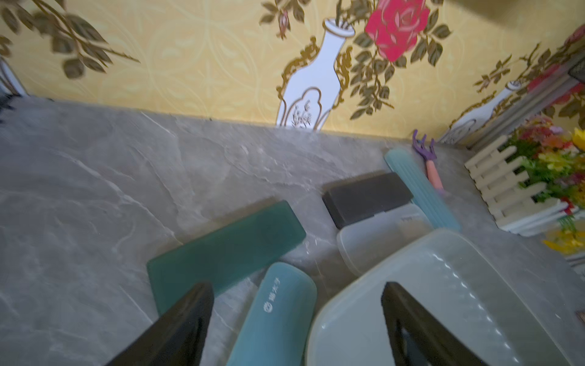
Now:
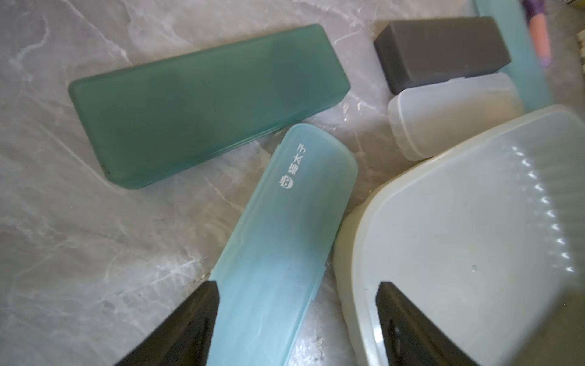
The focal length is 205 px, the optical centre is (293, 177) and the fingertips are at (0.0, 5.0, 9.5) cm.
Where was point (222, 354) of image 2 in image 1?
out of view
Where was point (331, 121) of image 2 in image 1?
[298, 255]
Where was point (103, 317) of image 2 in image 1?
out of view
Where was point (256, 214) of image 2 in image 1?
[248, 334]
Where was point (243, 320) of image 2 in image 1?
out of view
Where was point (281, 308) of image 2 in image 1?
out of view
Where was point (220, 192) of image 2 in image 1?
[223, 320]
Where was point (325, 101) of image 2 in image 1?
[291, 246]
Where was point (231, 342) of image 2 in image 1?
out of view
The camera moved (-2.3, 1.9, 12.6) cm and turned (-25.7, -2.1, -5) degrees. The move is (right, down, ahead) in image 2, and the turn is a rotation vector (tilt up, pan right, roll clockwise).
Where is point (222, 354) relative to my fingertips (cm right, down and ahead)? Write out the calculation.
In image 1: out of view, so can't triangulate
Depth by eye ≈ 12.9 cm
Right of the camera ≈ -4.5 cm
Down from the camera ≈ 10.5 cm
From the fingertips = (right, down, depth) − fingertips = (-4.5, 10.5, 12.9) − (0.0, 5.0, 9.5) = (-4.5, 5.5, 3.4) cm
Would the fingertips close on that exact spot? no
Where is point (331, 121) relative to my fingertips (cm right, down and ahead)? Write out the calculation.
In image 1: (298, 255)
Lens distortion: small, but non-square pixels can throw off triangulation
Depth by eye ≈ 20.5 cm
Right of the camera ≈ 3.8 cm
Down from the camera ≈ -5.3 cm
From the fingertips = (right, down, depth) − fingertips = (3.8, -5.3, 20.5) − (0.0, 5.0, 9.5) = (3.8, -10.3, 11.0) cm
Would the fingertips close on that exact spot? no
